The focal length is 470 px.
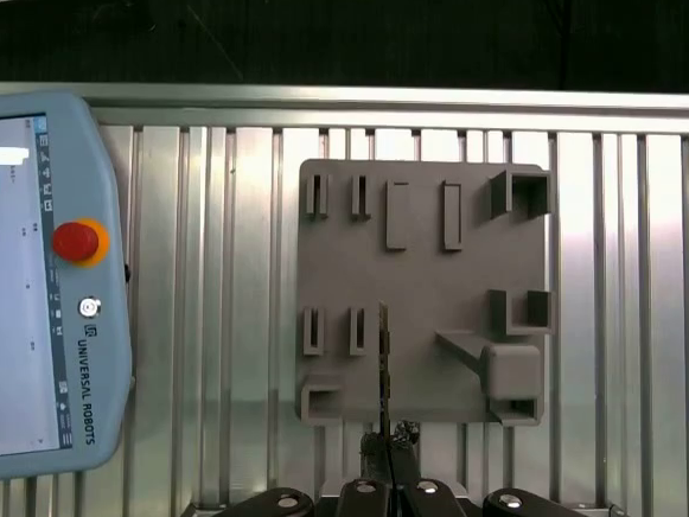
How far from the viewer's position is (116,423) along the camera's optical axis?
1.186 feet

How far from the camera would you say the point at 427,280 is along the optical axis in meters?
0.389

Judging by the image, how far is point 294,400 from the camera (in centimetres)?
39.2

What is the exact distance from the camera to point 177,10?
120.9 centimetres

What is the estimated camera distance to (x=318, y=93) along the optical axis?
1.311ft

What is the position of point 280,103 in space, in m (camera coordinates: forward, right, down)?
(0.403, -0.055, -0.133)

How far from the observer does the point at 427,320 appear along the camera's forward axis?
0.388 meters

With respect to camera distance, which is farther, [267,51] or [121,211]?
[267,51]

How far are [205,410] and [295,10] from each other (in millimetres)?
1120

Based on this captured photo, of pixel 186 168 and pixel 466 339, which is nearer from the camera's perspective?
pixel 466 339

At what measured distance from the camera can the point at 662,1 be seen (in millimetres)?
1206

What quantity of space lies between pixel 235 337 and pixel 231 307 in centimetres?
2.5

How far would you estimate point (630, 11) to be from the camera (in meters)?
1.205

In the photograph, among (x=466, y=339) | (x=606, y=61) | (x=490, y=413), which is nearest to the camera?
(x=466, y=339)

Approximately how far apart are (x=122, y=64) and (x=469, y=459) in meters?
1.251

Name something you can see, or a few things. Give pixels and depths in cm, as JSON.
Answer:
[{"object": "teach pendant", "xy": [37, 287], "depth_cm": 36.5}, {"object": "grey holder plate", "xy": [428, 323], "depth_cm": 38.8}]

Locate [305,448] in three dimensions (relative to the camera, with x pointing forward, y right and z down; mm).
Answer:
(391, -32, 158)

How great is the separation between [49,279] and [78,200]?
6.5 cm
